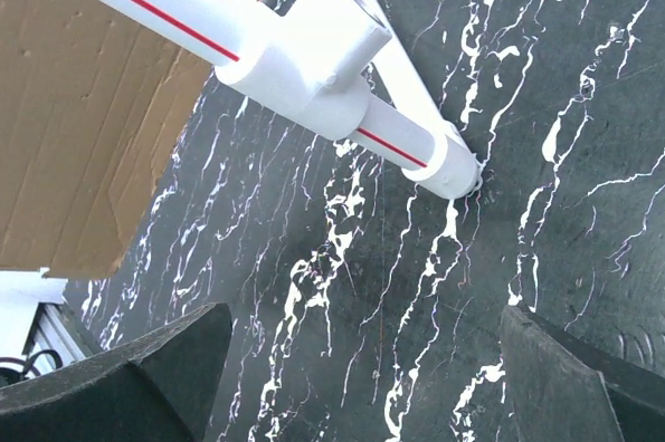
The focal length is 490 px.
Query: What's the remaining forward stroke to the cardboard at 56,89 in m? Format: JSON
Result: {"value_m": 0.232}
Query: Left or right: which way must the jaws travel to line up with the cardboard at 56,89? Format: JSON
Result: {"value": "left"}
